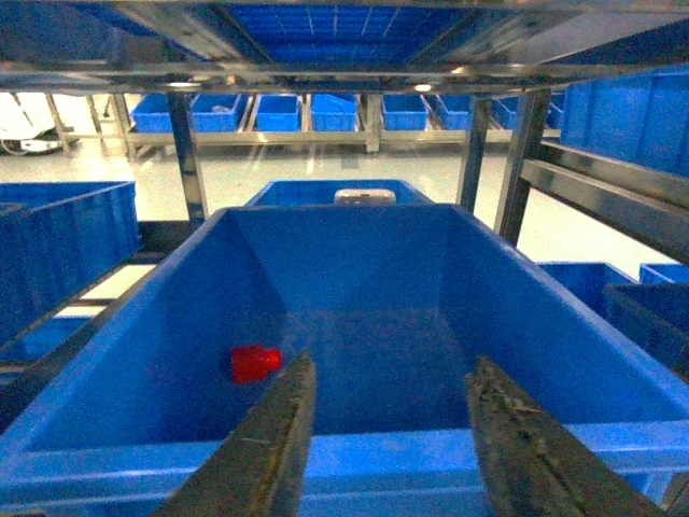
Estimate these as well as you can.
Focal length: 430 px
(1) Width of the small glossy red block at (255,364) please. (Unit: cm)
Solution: Around 4 centimeters, I'd say.
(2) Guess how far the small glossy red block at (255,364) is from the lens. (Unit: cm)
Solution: It's about 51 centimeters away.
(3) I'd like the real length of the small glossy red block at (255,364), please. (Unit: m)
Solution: It measures roughly 0.06 meters.
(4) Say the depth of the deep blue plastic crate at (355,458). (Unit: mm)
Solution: It's roughly 185 millimeters from the lens.
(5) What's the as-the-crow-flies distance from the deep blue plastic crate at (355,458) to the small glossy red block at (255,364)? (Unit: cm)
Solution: I get 35 centimeters.
